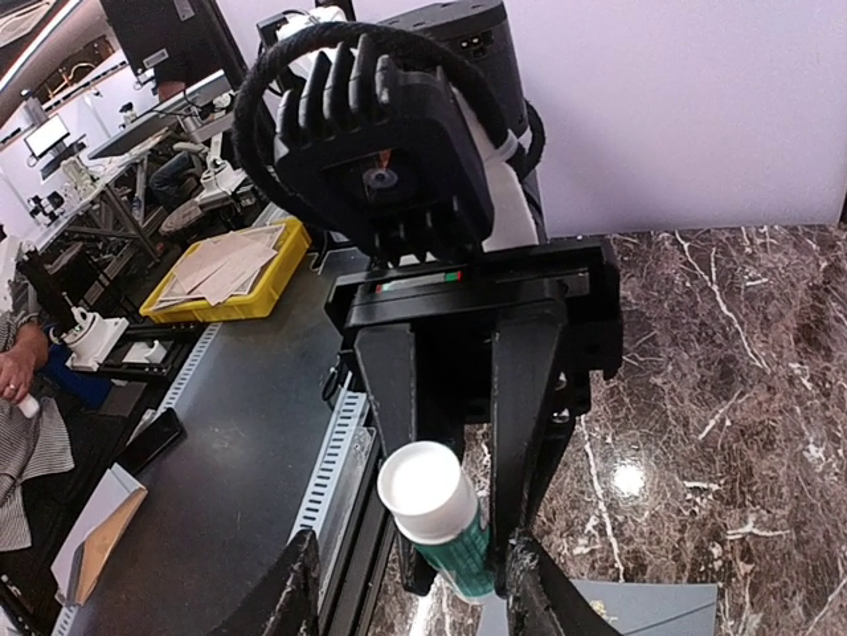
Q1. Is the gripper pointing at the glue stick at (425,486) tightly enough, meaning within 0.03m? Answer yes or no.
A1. Yes.

